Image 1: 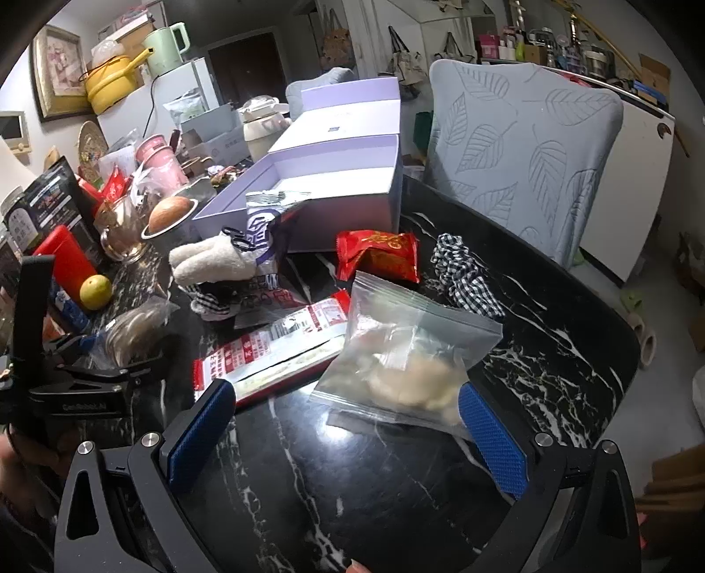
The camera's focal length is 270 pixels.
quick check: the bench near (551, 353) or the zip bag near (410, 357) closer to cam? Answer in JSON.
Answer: {"result": "zip bag"}
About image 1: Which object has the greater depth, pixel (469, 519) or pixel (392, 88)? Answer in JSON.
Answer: {"result": "pixel (392, 88)"}
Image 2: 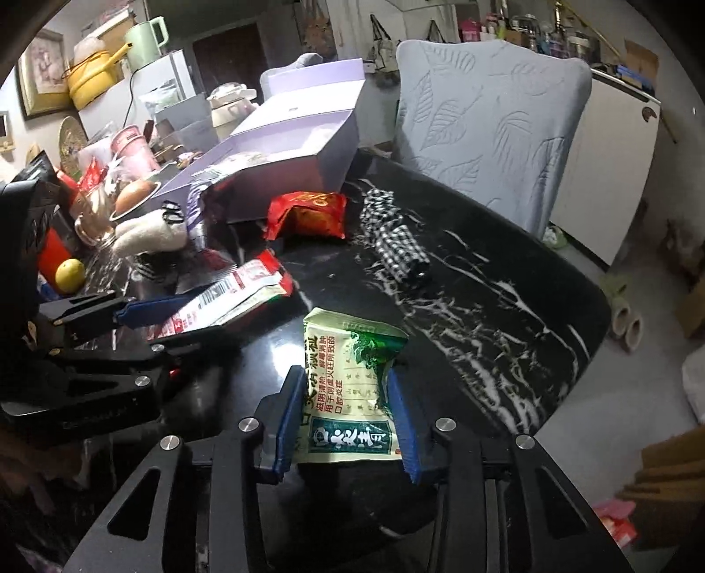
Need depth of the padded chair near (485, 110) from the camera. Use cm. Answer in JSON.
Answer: {"result_cm": 35.9}
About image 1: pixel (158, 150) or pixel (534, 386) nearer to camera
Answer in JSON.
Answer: {"result": "pixel (534, 386)"}
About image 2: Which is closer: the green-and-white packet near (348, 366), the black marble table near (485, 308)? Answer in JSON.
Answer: {"result": "green-and-white packet"}
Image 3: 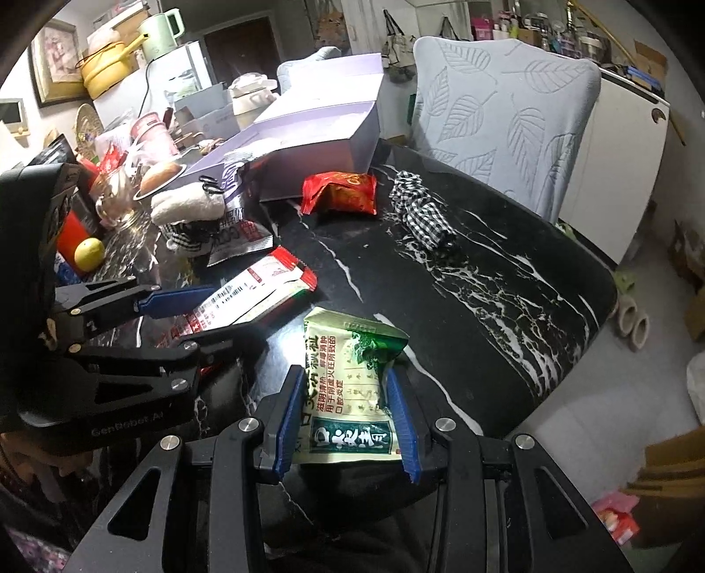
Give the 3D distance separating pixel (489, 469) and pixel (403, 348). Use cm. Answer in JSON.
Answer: {"result_cm": 8.5}
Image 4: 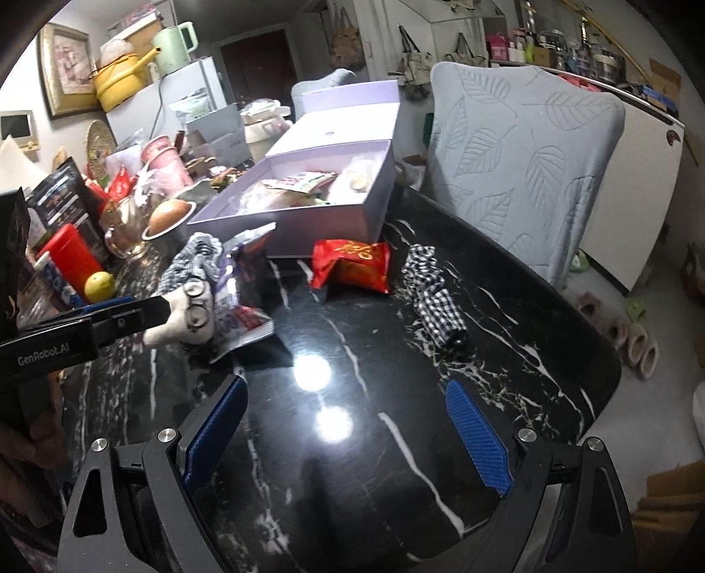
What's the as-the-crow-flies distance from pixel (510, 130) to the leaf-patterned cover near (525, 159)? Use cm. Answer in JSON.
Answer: {"result_cm": 6.8}
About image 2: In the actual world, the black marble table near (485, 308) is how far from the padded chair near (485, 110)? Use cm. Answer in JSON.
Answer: {"result_cm": 44.5}
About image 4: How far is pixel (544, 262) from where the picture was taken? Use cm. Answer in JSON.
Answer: {"result_cm": 37.6}
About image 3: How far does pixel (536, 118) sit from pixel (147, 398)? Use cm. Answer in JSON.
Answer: {"result_cm": 58.1}
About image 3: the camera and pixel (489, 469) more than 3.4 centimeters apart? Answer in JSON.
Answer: {"result": true}
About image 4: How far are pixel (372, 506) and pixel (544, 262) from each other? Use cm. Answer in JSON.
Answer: {"result_cm": 45.4}
